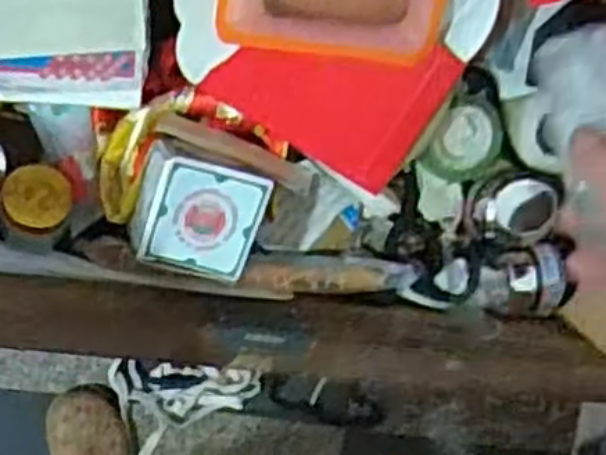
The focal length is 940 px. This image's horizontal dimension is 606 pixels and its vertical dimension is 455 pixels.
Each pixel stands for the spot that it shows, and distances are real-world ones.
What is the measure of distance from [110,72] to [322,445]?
0.820 metres

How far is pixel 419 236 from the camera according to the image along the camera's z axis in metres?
0.593

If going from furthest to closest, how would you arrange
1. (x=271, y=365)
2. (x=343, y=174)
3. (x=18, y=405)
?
(x=18, y=405), (x=343, y=174), (x=271, y=365)

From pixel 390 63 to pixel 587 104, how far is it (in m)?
0.099

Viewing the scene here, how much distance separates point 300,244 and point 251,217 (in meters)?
0.089

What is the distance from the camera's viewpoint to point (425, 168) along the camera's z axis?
575 mm

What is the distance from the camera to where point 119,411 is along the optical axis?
1151mm

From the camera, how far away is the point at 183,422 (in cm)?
117.5

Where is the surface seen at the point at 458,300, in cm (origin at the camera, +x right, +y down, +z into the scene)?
(8.7, 4.4, 58.3)

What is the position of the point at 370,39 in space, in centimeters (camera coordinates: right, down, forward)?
(3.1, -9.5, 52.0)

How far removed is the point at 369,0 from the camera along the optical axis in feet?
1.680

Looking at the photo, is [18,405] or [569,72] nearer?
[569,72]

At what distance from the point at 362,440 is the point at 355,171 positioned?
2.500 feet

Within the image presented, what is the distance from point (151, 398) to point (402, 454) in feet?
1.130

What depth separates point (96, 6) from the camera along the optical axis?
1.571 ft

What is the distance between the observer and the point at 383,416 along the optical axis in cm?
125.0

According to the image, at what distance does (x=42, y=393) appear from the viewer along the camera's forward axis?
114.8 cm

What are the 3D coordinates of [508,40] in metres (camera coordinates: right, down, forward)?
(0.108, -0.101, 0.576)

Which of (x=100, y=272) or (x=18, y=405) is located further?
(x=18, y=405)

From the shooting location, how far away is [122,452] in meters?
1.123

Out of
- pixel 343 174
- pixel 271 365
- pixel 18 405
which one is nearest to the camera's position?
pixel 271 365

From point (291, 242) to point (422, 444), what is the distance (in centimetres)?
77.7
